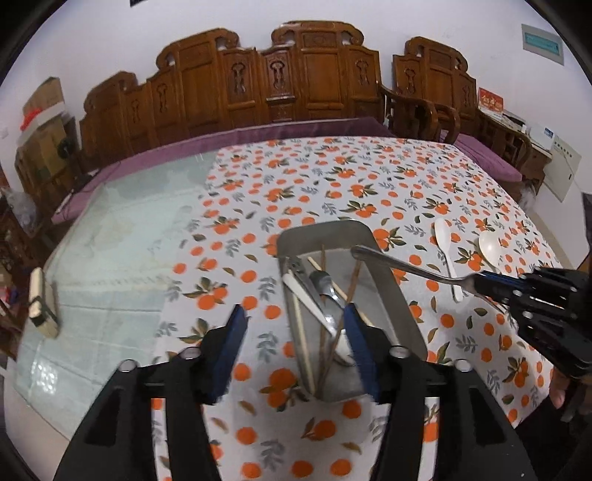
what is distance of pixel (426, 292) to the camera About 270 mm.
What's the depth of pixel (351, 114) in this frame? About 1102 mm.
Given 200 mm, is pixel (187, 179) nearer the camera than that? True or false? False.
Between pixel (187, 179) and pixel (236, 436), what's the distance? About 558 mm.
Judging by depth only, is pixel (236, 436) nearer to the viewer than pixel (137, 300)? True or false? True.
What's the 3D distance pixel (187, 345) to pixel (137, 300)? About 134 mm.
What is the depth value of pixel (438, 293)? About 267 mm.
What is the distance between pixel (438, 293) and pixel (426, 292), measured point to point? About 20 mm.
